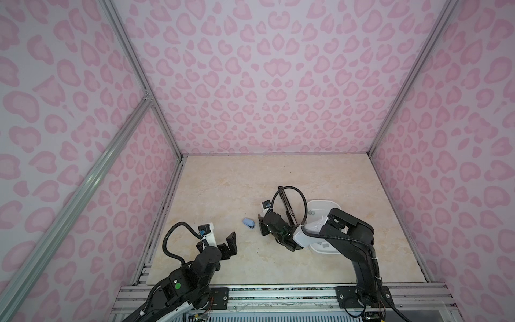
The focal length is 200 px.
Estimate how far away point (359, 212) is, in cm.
98.1
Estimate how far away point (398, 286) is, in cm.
77.7
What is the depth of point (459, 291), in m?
0.722
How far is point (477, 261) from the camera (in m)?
0.659
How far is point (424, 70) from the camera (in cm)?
84.8
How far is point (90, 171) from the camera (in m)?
0.643
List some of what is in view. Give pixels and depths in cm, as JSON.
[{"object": "blue mini stapler", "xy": [250, 223], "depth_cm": 91.5}, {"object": "aluminium base rail", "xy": [422, 297], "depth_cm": 76.3}]
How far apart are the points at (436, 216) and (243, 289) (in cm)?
83.4
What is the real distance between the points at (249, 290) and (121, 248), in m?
0.529
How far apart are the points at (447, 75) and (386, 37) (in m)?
0.269
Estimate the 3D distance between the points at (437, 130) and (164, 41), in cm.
114.9
